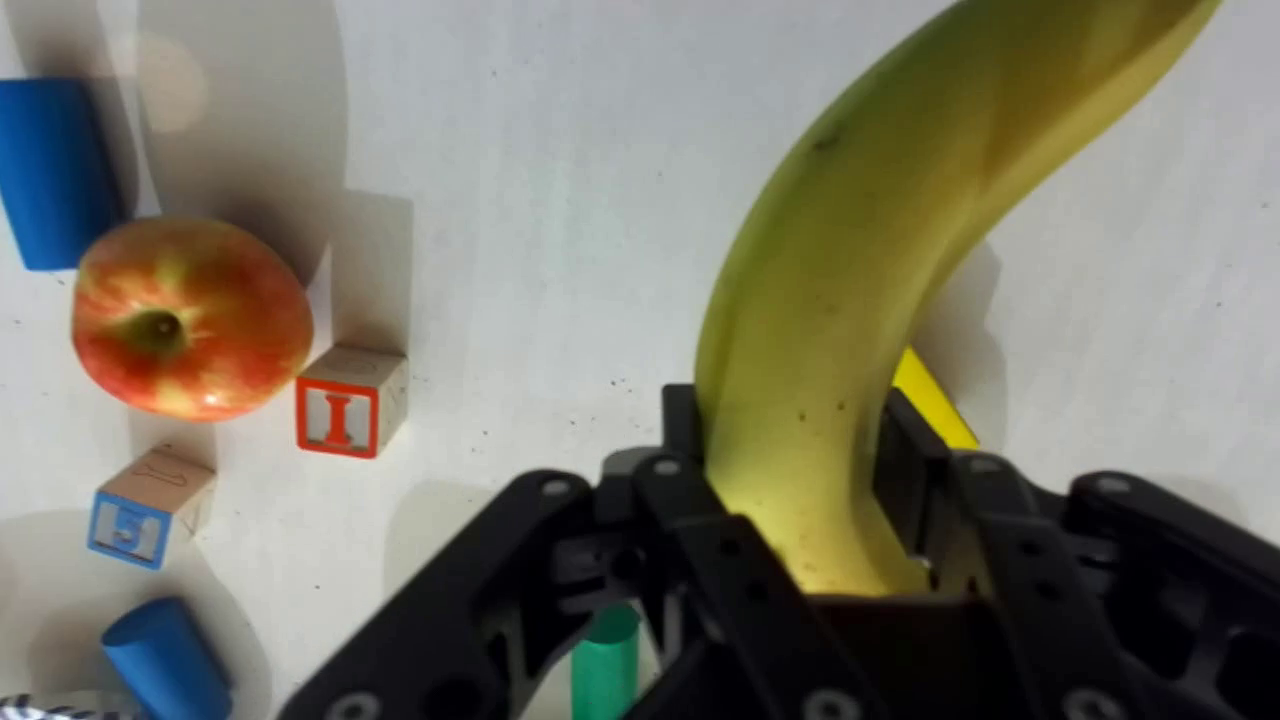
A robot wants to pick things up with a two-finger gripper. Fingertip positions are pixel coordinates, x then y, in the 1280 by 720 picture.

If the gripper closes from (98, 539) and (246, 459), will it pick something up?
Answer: Yes

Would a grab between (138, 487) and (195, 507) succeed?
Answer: No

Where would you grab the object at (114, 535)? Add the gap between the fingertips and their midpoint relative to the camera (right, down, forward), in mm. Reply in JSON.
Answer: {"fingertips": [[103, 474], [229, 520]], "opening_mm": 52, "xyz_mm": [-198, 56, 303]}

